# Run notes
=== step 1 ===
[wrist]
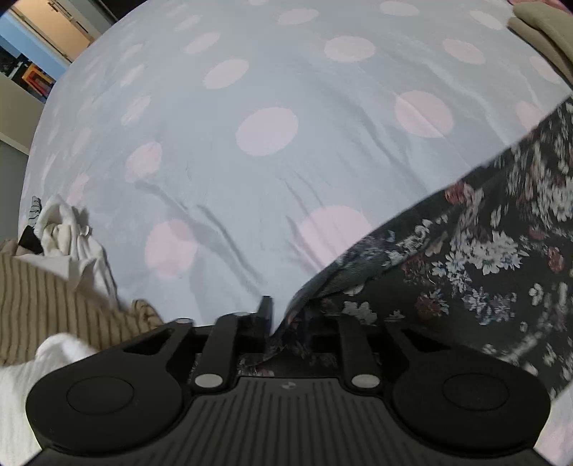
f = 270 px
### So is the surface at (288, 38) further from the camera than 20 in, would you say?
No

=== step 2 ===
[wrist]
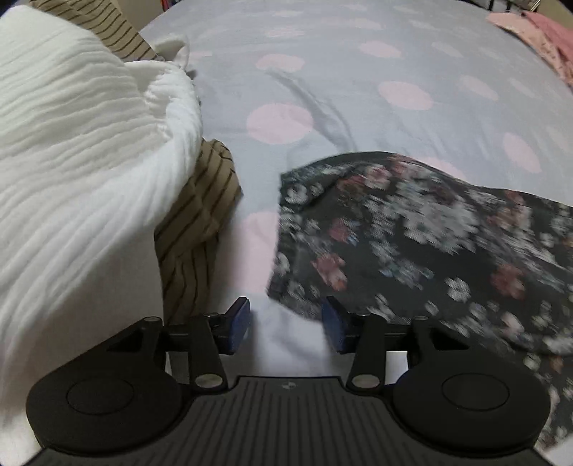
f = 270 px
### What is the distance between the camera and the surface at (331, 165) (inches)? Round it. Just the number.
8

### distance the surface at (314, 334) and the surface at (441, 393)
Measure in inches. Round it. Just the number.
4

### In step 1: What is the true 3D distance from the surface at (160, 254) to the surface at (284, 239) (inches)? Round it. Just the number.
5

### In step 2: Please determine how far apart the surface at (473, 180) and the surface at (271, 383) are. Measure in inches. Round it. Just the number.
10

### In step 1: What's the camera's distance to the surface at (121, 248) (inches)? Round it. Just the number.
10

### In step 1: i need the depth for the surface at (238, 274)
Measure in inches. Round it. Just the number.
8

